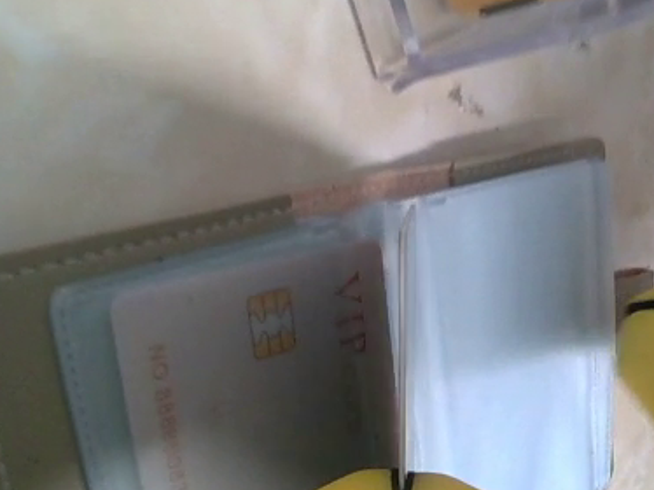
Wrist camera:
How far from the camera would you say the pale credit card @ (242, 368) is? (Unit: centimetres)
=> Roughly 12.4 cm
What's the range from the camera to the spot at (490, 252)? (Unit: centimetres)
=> Roughly 15.6 cm
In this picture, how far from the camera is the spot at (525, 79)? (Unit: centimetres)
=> Roughly 17.8 cm
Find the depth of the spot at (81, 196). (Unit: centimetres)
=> Roughly 10.9 cm
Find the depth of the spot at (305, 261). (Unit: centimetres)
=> Roughly 13.1 cm
